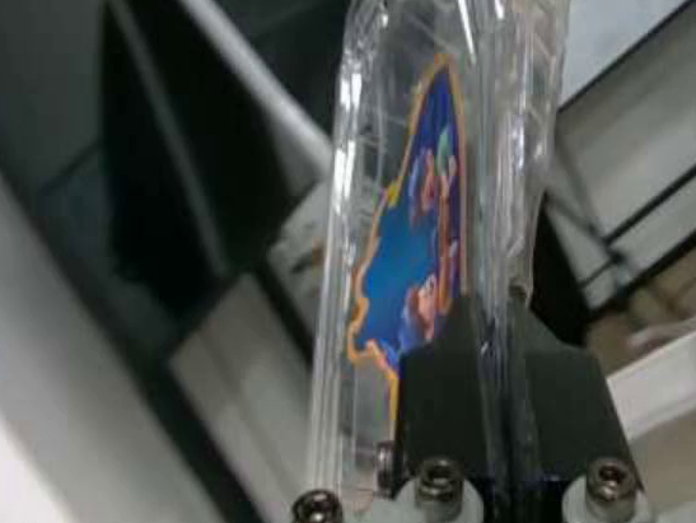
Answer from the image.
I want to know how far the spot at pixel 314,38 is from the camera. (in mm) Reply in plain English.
Measured from the camera, the spot at pixel 314,38 is 1139 mm away.
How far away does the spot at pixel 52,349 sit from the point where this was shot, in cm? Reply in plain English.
Looking through the camera, the spot at pixel 52,349 is about 84.3 cm away.
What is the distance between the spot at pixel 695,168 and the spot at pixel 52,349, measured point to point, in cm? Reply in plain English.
The spot at pixel 52,349 lies at a distance from the spot at pixel 695,168 of about 239.2 cm.
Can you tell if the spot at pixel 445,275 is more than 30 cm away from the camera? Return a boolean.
False
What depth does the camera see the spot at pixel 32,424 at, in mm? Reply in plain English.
Along the camera's viewing axis, the spot at pixel 32,424 is 773 mm out.
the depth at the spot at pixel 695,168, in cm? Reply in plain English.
The spot at pixel 695,168 lies at roughly 237.0 cm from the camera.
